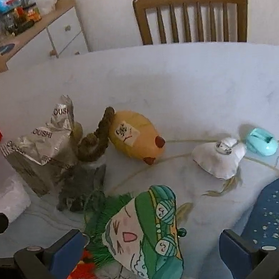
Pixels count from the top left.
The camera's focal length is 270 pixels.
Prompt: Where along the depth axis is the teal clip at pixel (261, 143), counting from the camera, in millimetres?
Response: Around 274 mm

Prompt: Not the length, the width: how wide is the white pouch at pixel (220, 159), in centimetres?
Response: Around 4.8 cm

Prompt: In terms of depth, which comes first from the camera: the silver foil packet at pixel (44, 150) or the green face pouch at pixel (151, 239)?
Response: The green face pouch

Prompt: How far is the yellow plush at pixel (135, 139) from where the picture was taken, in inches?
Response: Around 11.0 in

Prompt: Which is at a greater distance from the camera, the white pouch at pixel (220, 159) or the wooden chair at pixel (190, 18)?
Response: The wooden chair

